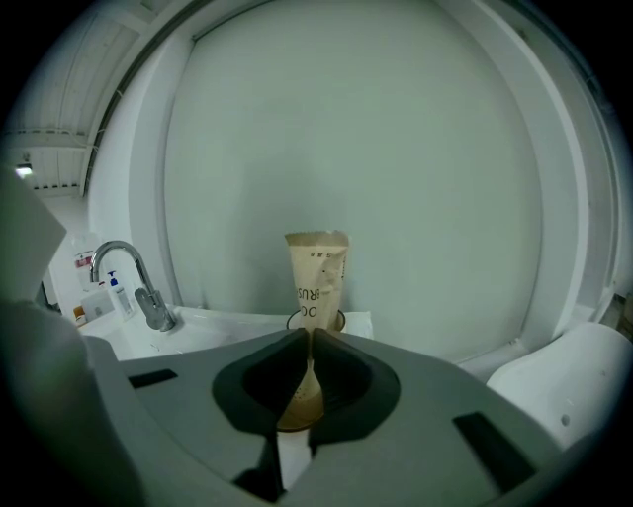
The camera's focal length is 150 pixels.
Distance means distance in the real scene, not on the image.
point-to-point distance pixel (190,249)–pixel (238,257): 24 centimeters.
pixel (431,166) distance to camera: 28 centimeters.
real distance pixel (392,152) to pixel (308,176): 21 centimeters.
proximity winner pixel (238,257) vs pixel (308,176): Pixel (308,176).
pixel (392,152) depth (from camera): 29 centimeters.
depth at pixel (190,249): 46 centimeters.
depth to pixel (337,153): 32 centimeters.
